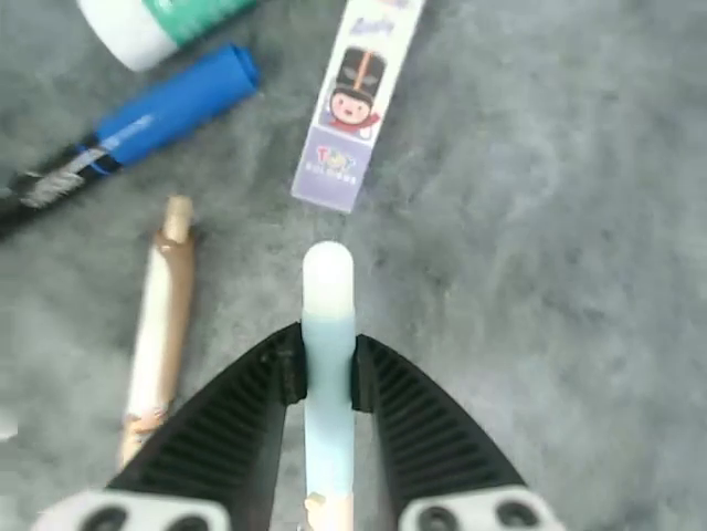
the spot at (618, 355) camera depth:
6.2 inches
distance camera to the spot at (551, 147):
5.4 inches
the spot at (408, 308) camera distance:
5.9 inches
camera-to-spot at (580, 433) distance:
6.5 inches
